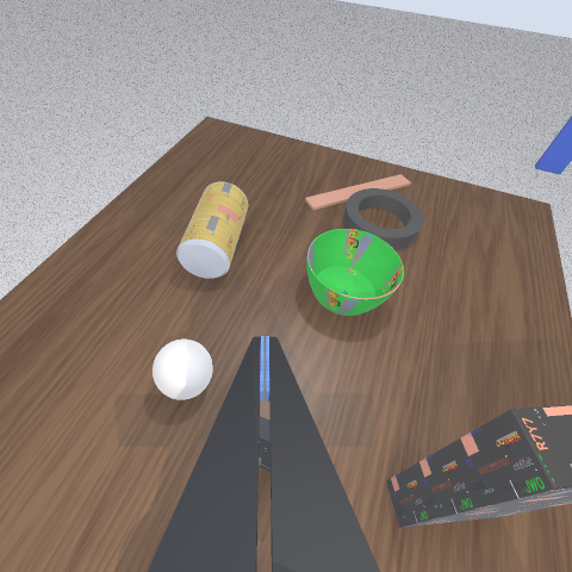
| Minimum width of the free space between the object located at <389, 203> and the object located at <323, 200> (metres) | 0.008 |
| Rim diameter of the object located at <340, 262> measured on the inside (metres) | 0.107 |
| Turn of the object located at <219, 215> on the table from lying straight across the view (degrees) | 83 |
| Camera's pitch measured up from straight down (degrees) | 40 |
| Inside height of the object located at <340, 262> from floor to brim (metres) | 0.052 |
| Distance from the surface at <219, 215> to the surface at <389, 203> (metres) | 0.277 |
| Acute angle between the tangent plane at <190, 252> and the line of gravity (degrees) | 1 |
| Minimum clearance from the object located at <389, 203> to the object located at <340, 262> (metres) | 0.044 |
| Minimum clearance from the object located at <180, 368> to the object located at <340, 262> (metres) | 0.140 |
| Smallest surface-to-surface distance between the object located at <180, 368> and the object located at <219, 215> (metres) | 0.106 |
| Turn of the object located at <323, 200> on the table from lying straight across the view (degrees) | 27 |
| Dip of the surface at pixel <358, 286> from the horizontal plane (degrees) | 0 |
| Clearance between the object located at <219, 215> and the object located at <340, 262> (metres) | 0.090 |
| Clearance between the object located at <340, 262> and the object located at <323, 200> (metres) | 0.111 |
